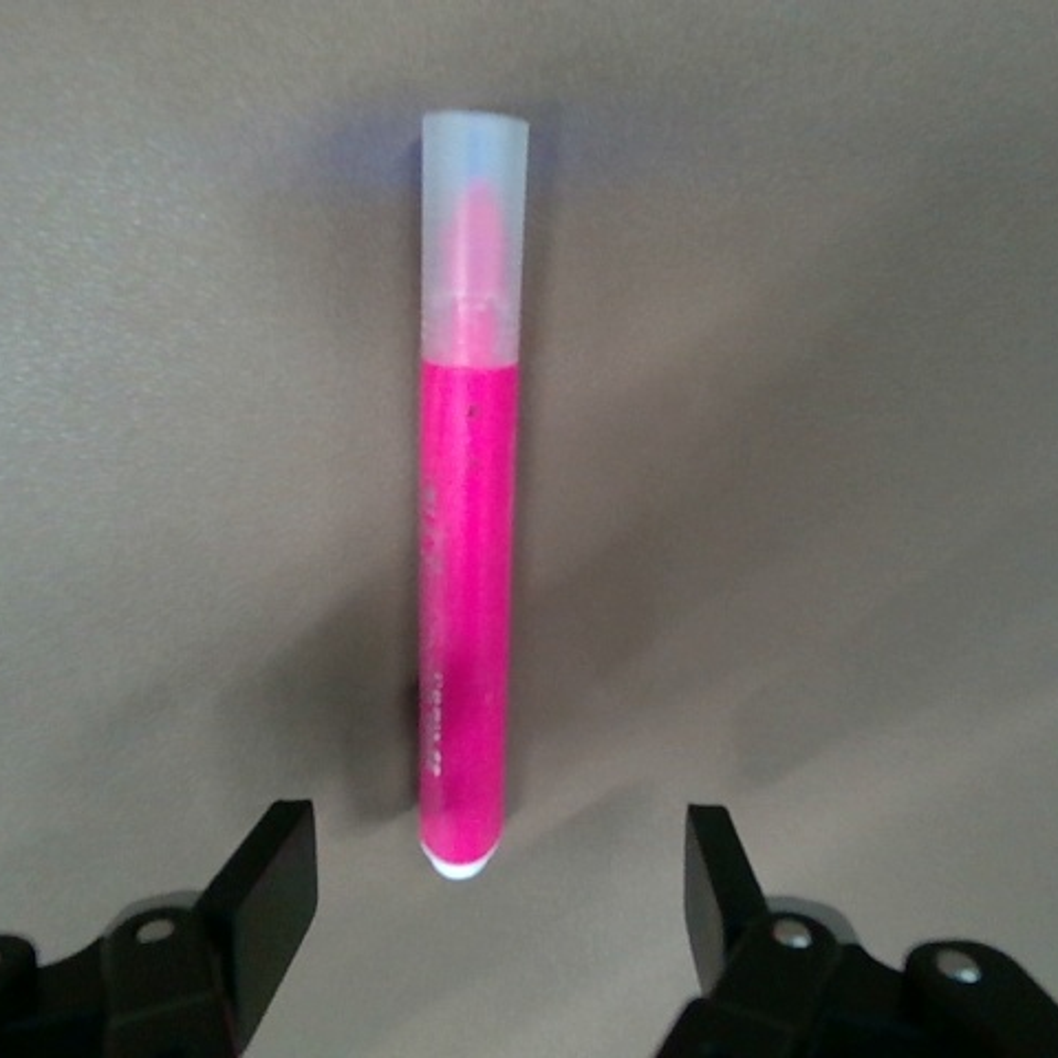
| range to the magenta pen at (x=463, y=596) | 5.5 in |
